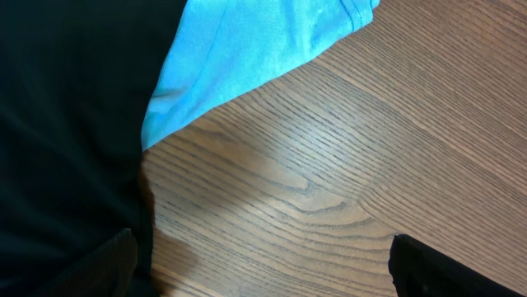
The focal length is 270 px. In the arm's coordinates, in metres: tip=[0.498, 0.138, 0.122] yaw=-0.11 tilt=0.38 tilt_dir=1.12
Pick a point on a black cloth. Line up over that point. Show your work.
Black cloth: at (85, 48)
Spot straight below the gripper: (243, 174)
Gap right in the picture ≈ -0.111 m
Gap up in the picture ≈ 0.091 m
Picture right, in the arm's axes = (cos(yaw), sin(yaw)) = (cos(-0.11), sin(-0.11)) = (0.994, -0.110)
Picture up, in the arm's axes = (-sin(yaw), cos(yaw)) = (0.110, 0.994)
Move = gap right × picture right + gap up × picture up = -0.111 × (0.994, -0.110) + 0.091 × (0.110, 0.994) = (-0.100, 0.103) m
Target = tip + move = (0.498, 0.138) + (-0.100, 0.103) = (0.398, 0.241) m
Length of the move = √((-0.100)² + 0.103²) = 0.144 m
Lined up before the move (within 0.02 m)? 0.144 ≥ 0.02, so no
